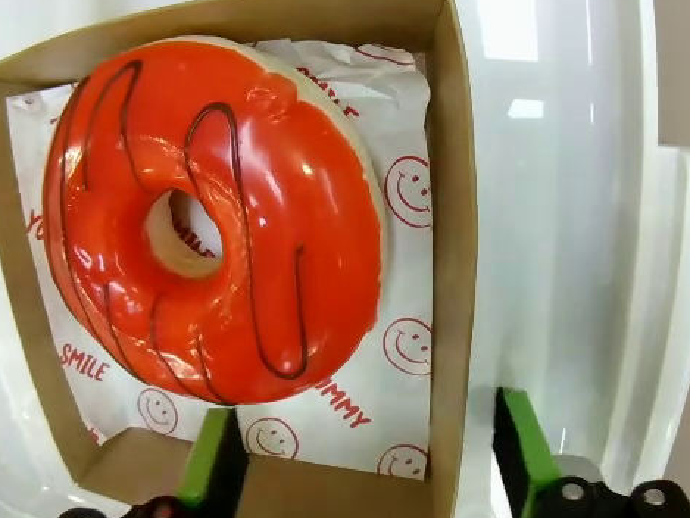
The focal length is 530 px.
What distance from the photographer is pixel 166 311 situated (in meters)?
0.12

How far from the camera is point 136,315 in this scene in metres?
0.12

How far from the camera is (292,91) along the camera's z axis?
10.4 centimetres

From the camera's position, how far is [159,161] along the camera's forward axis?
10.7 centimetres

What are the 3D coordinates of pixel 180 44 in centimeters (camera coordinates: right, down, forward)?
(-3.5, -4.6, 10.5)

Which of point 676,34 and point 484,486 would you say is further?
point 484,486

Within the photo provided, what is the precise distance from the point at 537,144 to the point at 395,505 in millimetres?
111

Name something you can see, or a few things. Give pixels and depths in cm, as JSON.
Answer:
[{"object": "brown cardboard holder", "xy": [452, 193], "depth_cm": 11.3}]

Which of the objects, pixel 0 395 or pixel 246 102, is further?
pixel 0 395

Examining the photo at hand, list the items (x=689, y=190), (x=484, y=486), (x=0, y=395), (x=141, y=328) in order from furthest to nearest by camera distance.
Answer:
(x=0, y=395), (x=484, y=486), (x=141, y=328), (x=689, y=190)

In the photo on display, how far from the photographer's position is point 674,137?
11.8 cm

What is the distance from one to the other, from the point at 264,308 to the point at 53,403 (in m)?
0.10

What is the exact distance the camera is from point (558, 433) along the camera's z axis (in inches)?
5.71

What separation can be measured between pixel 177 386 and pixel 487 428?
9.0cm

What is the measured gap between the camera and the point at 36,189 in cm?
14.0

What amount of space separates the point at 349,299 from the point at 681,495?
0.278ft

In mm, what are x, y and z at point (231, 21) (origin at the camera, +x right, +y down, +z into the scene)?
(-25, -53, 108)

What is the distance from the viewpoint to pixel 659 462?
0.12m
